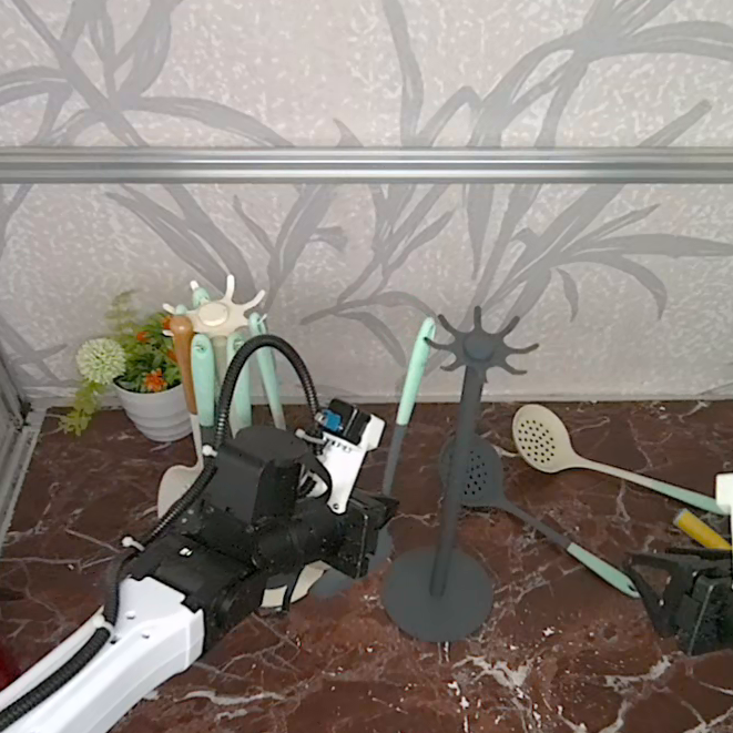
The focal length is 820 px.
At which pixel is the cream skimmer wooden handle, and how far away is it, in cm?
(183, 326), 72.6 cm
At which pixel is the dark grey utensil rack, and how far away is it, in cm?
(433, 596), 101.4 cm
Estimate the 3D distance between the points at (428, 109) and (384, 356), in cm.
37.1
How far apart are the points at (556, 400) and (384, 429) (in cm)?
59.5
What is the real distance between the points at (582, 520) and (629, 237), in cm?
37.5
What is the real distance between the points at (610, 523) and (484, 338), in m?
0.464
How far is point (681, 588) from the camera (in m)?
0.626
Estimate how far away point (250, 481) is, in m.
0.598
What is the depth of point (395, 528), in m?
1.092
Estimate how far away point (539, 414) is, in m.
1.168
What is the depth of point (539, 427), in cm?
116.9
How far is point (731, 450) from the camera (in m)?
1.177
